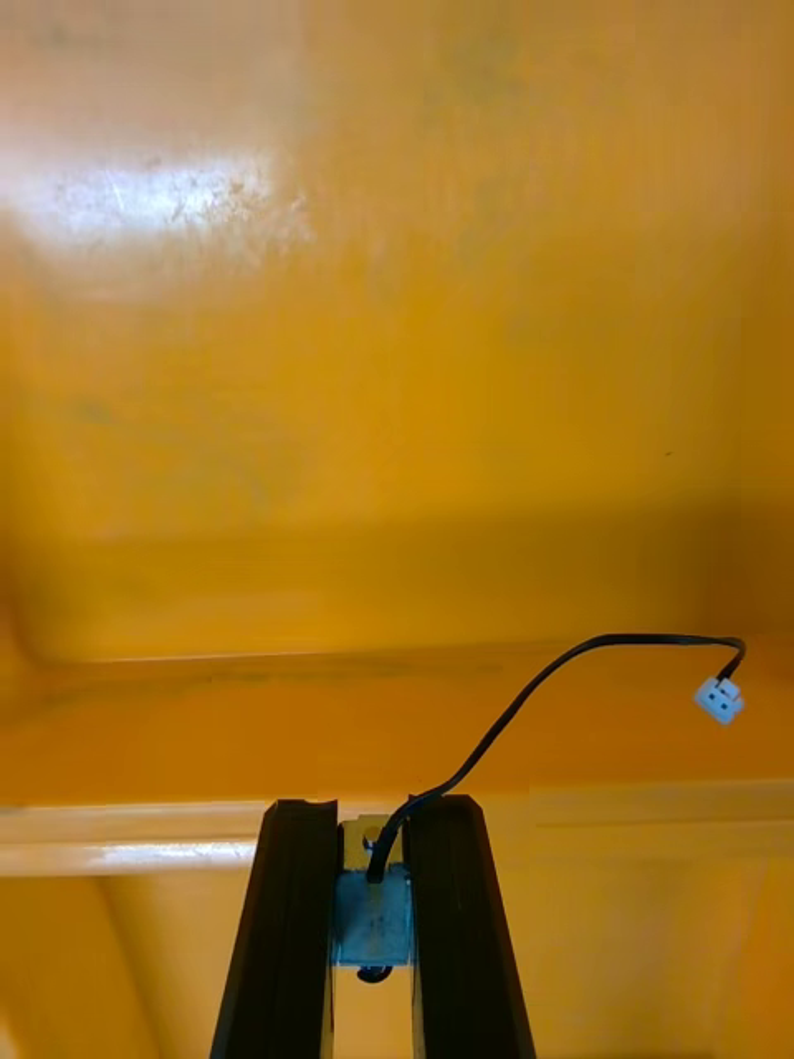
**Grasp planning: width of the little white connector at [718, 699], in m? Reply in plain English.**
The real-world width of the little white connector at [718, 699] is close to 0.014 metres.

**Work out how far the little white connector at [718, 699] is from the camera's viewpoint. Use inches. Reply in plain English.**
The camera sees the little white connector at [718, 699] at a depth of 8.5 inches.

